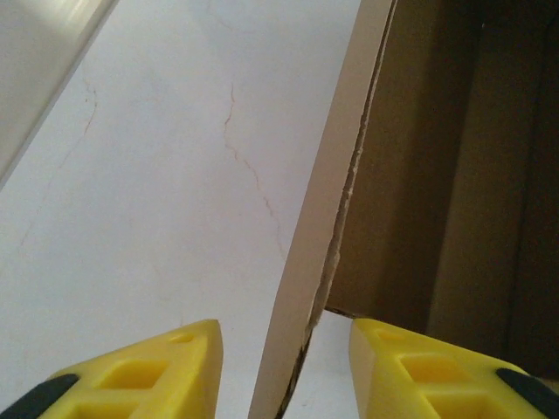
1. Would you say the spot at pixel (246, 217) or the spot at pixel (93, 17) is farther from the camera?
the spot at pixel (93, 17)
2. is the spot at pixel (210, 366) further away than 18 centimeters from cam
nope
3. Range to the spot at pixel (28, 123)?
~41.6 centimeters
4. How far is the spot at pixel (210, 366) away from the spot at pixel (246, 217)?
~22.1 centimeters
